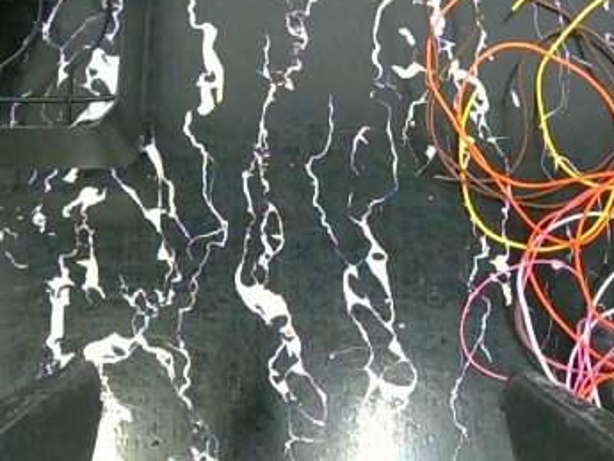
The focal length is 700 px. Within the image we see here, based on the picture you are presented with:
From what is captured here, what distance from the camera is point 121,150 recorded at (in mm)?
334

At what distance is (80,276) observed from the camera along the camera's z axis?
343 millimetres

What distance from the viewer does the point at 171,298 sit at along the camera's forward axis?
1.132 ft

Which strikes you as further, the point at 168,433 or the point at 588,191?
the point at 588,191

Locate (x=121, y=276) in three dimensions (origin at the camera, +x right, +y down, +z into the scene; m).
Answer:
(-0.092, 0.023, 0.345)

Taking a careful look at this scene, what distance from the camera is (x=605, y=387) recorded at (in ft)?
1.16

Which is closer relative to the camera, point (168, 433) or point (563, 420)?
point (563, 420)

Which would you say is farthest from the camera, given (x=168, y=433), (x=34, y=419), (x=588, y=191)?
(x=588, y=191)

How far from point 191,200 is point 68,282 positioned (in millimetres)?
73

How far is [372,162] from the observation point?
374mm

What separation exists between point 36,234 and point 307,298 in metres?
0.14

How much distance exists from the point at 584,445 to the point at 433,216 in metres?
0.27

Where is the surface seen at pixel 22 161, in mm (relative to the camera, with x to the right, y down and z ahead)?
(-134, -32, 332)

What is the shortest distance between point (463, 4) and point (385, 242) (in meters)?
0.15

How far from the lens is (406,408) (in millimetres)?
342

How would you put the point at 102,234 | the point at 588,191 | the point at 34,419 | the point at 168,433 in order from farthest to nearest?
the point at 588,191
the point at 102,234
the point at 168,433
the point at 34,419

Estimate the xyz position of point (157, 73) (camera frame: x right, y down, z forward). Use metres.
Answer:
(-0.079, -0.082, 0.376)

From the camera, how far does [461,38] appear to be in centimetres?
39.9

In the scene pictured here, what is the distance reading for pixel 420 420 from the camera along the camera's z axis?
13.41 inches

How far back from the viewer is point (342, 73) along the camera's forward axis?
0.39 meters

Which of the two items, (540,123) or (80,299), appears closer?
(80,299)

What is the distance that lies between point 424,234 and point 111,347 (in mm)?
170

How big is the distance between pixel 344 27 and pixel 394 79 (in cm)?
4.0
